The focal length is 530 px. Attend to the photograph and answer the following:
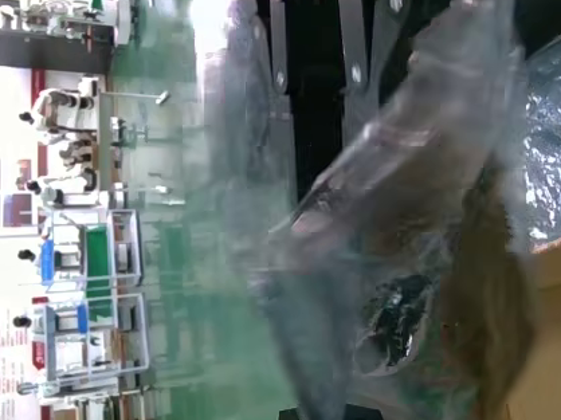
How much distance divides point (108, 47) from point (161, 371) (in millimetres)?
4073

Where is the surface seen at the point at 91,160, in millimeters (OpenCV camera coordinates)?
(-1691, -447, 4820)

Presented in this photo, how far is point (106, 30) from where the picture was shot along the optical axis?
257.34 inches

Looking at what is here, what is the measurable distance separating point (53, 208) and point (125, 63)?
2131 millimetres

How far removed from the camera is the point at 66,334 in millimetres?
6135

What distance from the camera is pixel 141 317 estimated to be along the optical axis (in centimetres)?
612.7

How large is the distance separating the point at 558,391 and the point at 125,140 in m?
7.120

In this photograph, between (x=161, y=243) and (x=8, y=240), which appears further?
(x=8, y=240)

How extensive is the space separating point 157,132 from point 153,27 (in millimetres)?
1121

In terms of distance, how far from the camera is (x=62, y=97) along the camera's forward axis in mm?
4623

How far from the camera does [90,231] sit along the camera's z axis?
6.229 m

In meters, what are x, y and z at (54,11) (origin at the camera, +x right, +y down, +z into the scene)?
(-2.627, -2.312, 6.219)

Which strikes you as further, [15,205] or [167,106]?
[15,205]

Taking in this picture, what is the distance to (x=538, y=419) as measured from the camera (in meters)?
0.445

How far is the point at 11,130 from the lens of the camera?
6.904 meters

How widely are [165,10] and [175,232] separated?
2.176 meters

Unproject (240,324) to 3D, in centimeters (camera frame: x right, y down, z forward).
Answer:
(-25.1, 73.3, 341.0)

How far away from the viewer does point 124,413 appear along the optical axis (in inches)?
224.36

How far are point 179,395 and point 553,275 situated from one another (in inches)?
192.60

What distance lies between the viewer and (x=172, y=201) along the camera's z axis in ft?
16.264
